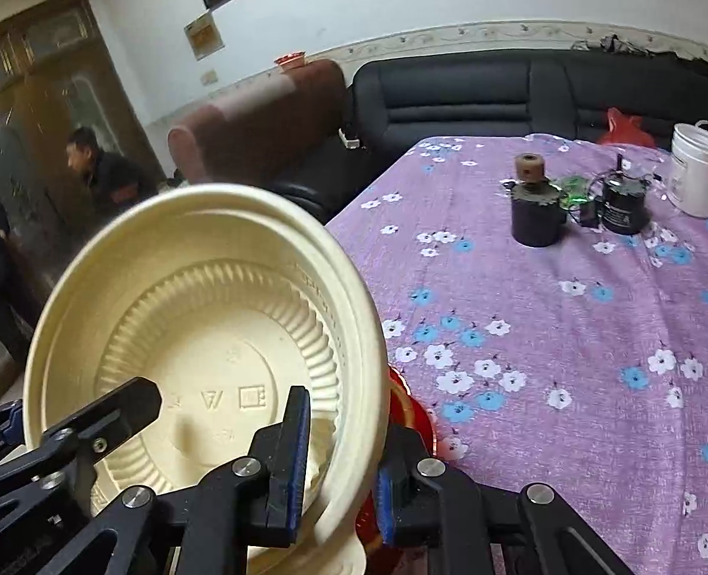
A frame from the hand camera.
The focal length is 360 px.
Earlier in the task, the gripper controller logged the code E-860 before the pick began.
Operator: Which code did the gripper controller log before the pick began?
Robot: E-860
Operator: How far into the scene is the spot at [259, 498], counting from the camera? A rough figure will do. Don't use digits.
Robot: Sixty-eight millimetres
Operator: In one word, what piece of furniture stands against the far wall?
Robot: Sofa
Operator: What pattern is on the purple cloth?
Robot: It has a pattern of white and blue flowers.
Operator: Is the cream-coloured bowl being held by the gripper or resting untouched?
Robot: Held by the gripper
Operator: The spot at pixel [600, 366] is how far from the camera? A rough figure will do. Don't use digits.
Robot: Two hundred thirty-two millimetres
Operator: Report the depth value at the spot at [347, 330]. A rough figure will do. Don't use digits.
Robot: Ninety-seven millimetres
